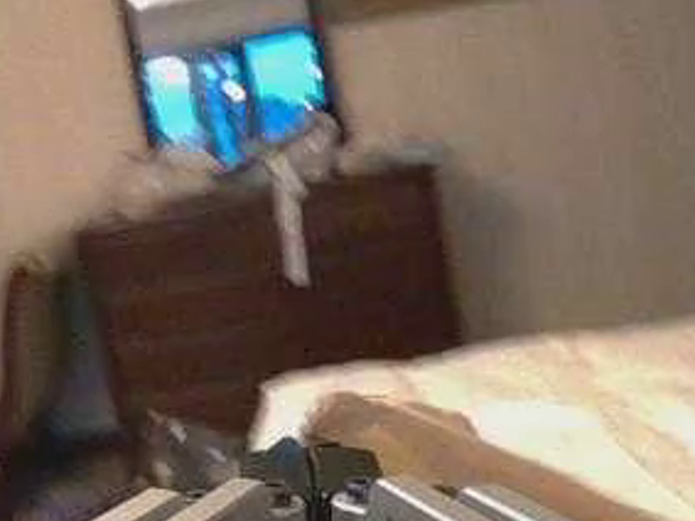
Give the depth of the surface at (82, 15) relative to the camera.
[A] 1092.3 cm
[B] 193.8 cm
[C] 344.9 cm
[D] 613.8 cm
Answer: [C] 344.9 cm
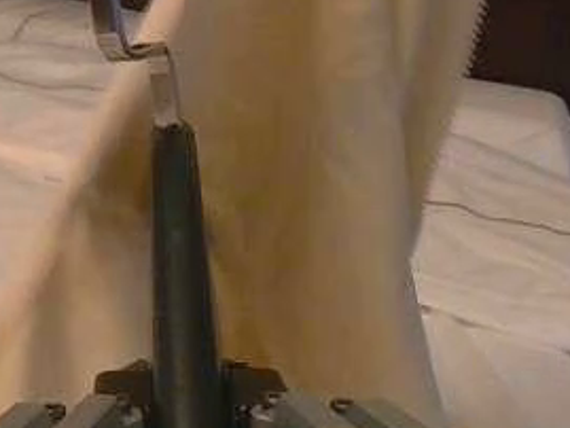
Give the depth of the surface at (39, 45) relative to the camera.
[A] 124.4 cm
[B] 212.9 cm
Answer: [A] 124.4 cm
